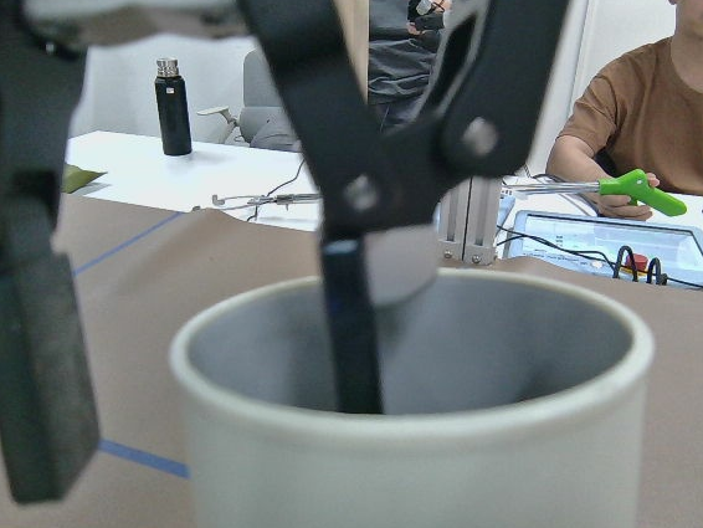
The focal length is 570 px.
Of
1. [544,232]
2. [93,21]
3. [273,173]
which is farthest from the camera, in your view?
[273,173]

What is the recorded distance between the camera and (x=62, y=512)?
0.348 metres

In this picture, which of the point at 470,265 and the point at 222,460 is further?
the point at 470,265

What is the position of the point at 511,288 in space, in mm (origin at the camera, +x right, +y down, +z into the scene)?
(38, 6, 136)

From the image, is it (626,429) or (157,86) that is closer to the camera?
(626,429)

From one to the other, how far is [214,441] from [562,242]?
0.892 m

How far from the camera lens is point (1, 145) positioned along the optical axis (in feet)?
0.303

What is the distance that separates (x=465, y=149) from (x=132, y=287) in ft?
1.848

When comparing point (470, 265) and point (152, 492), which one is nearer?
point (152, 492)

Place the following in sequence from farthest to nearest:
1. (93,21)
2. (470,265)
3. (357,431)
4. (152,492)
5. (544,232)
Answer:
(544,232)
(470,265)
(152,492)
(93,21)
(357,431)

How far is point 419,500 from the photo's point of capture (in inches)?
3.04

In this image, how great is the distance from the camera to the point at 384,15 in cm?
157.4

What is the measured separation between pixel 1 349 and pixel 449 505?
3.14 inches

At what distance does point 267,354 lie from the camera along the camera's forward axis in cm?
13.4

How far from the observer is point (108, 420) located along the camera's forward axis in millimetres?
422

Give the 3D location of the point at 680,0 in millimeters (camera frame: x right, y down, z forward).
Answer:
(704, -564, 1215)

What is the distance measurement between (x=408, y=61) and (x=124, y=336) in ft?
4.212

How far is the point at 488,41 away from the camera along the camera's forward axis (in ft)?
0.306

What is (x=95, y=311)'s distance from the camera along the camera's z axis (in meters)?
0.561

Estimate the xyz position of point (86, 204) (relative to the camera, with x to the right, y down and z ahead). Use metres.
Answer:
(-0.381, -0.086, 0.829)

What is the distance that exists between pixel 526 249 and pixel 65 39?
83.7cm

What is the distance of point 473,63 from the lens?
0.094m

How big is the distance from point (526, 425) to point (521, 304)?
2.41 inches
